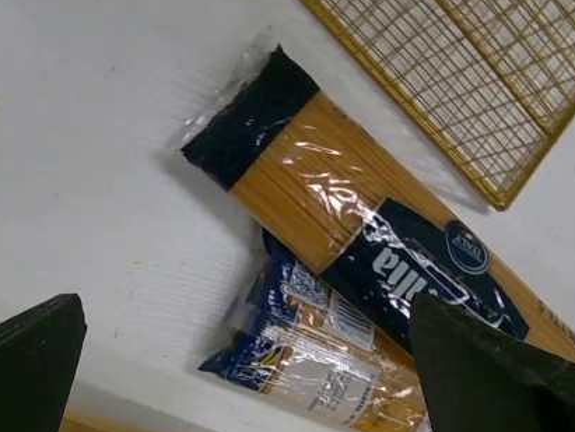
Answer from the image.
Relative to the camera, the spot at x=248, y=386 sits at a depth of 27 centimeters.
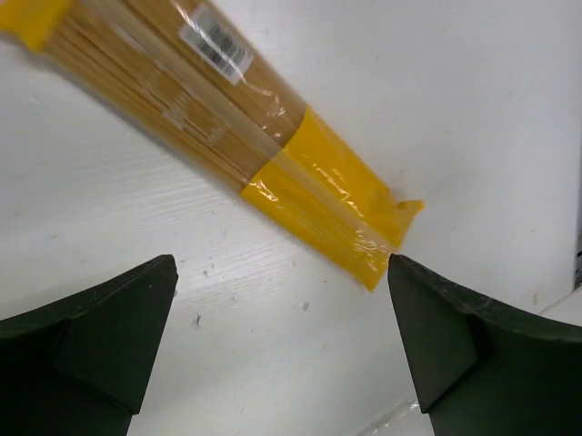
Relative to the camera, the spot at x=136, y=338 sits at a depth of 11 centimeters.
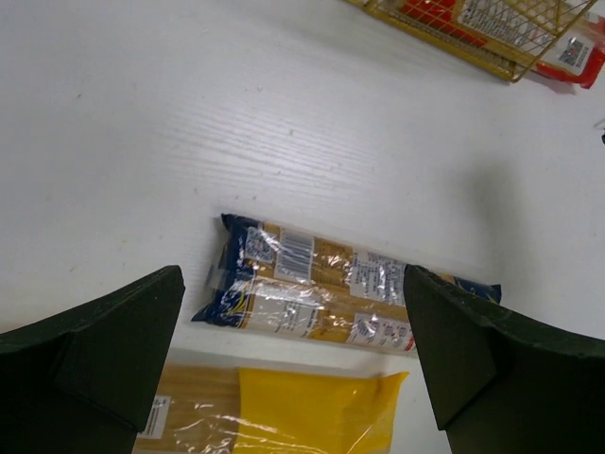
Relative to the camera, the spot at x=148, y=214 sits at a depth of 25 centimeters.
